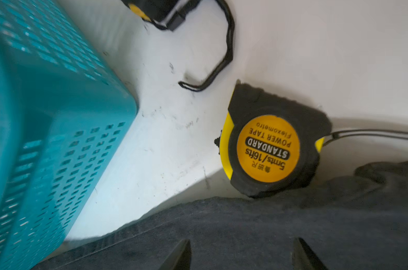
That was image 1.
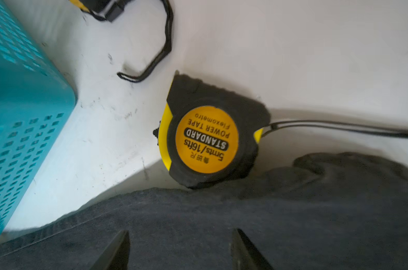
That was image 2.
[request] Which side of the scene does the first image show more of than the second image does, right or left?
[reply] Left.
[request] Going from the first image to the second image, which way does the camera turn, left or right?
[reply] Right.
